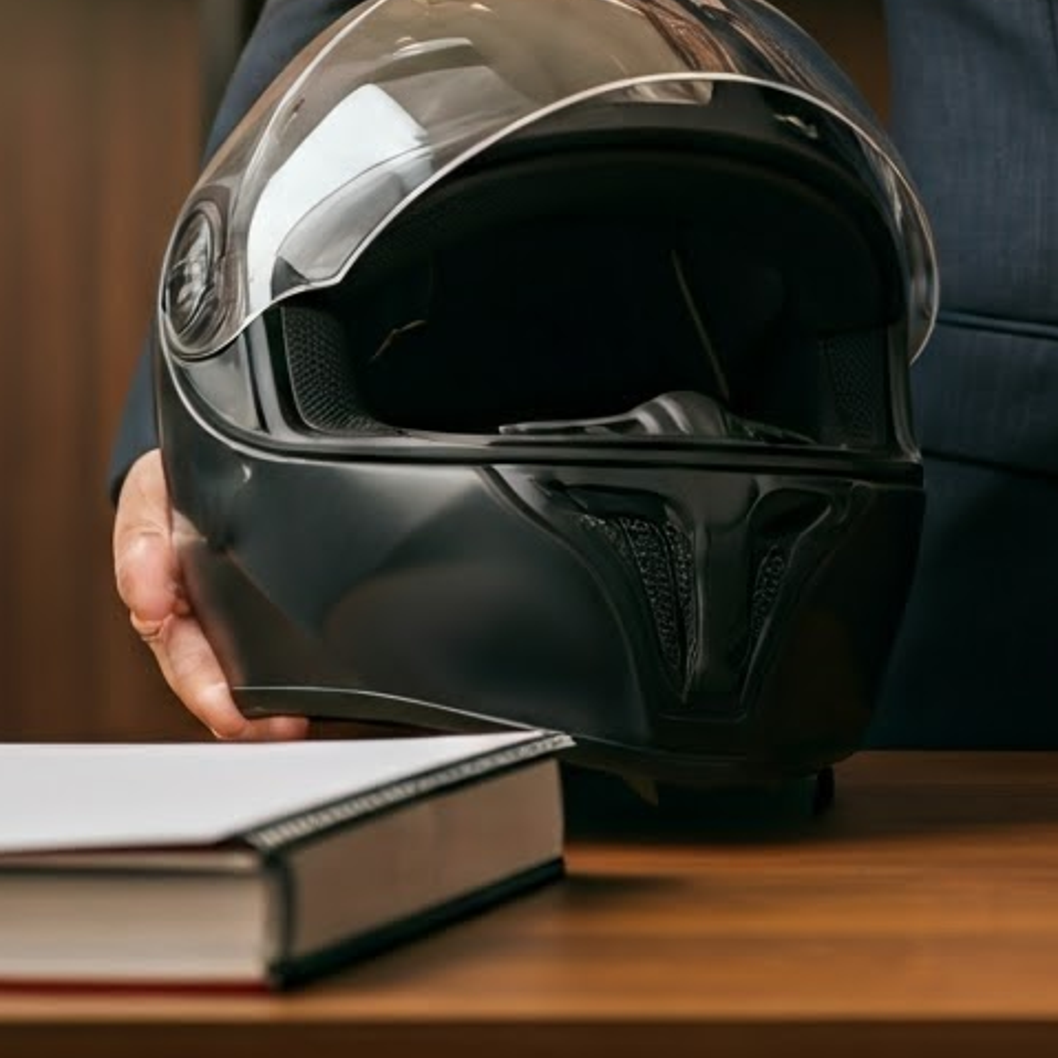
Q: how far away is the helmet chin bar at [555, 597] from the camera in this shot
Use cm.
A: About 118.1 cm
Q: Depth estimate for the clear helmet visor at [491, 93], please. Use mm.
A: About 1226 mm
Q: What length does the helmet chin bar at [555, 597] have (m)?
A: About 0.207 m
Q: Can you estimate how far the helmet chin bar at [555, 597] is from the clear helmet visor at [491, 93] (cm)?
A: About 15.4 cm
